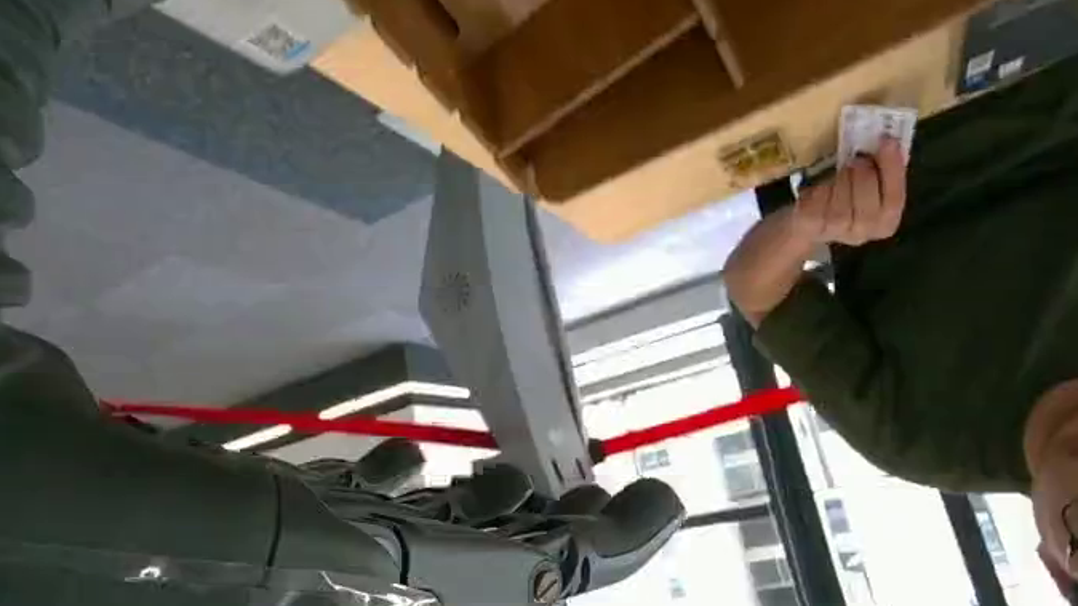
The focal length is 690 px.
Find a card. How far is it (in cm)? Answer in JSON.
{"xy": [874, 130], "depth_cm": 58.9}
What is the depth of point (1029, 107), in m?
0.743
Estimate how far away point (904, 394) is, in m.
0.782
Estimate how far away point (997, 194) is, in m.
0.758
